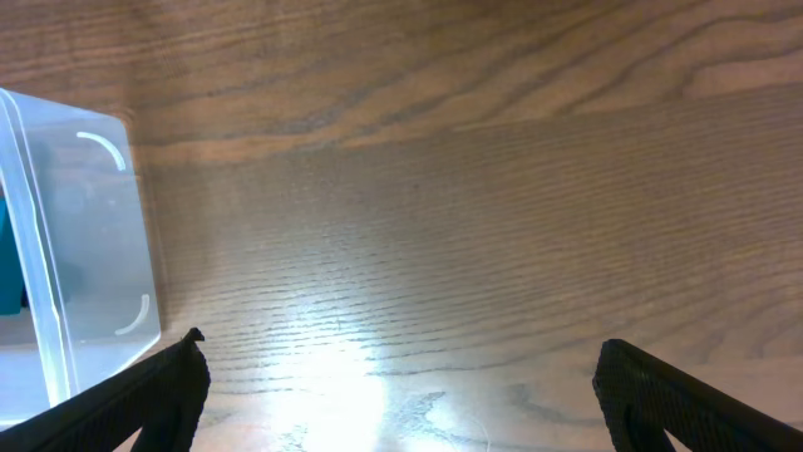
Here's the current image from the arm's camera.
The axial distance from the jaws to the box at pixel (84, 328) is 16.8 centimeters.
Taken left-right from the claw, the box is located 23.5 centimeters left.
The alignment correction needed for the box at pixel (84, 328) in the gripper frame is 23.5 centimeters left and 12.5 centimeters down.
